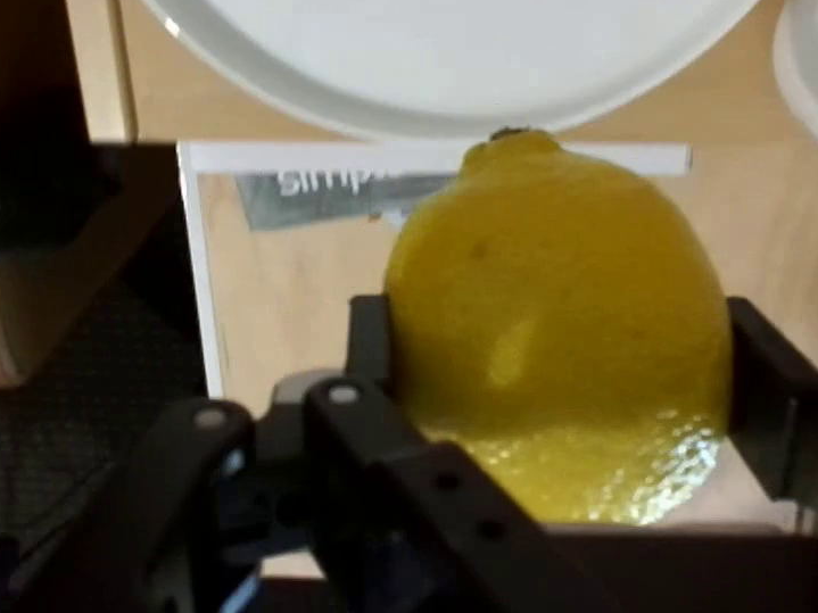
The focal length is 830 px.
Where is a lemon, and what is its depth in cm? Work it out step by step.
Position in the image: (550, 287)
Edge pixels: (413, 213), (720, 447)
Span in pixels = sqrt((720 - 413)**2 + (447 - 213)**2) = 386 px
True span ~ 6.8 cm
Distance = focal length * true span / span in pixels = 830 * 6.8 / 386 = 14.6 cm
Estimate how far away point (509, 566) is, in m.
0.081
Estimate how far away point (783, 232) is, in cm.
37.0
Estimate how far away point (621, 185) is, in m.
0.152
